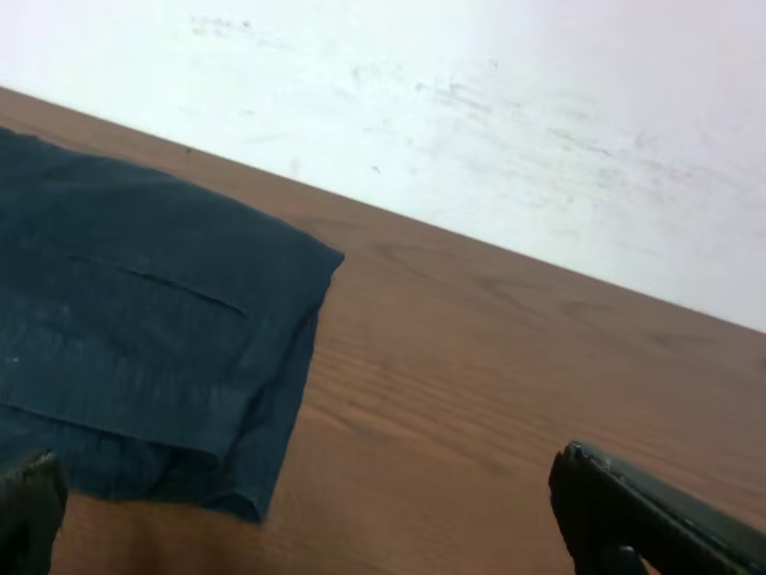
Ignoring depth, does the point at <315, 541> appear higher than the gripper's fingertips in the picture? no
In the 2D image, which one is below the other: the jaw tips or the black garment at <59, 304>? the jaw tips
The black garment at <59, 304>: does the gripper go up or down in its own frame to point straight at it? down
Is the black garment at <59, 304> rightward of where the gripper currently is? no
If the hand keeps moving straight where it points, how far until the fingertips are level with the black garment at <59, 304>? roughly 16.9 cm
